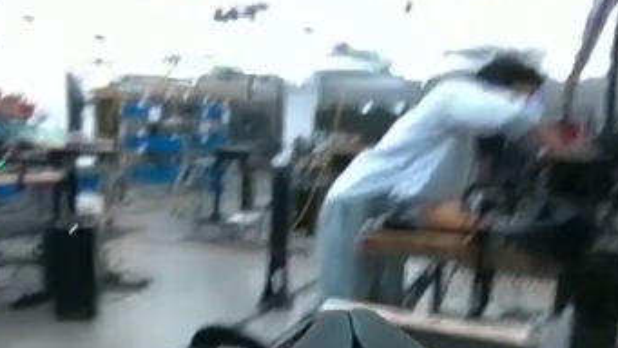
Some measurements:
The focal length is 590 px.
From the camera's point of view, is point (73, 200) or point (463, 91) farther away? point (73, 200)
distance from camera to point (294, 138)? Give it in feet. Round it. 18
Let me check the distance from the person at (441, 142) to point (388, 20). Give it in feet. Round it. 11
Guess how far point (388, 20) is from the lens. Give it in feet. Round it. 17
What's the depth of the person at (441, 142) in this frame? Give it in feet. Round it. 7
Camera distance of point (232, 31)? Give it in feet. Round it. 18
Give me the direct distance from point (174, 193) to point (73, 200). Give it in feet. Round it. 5
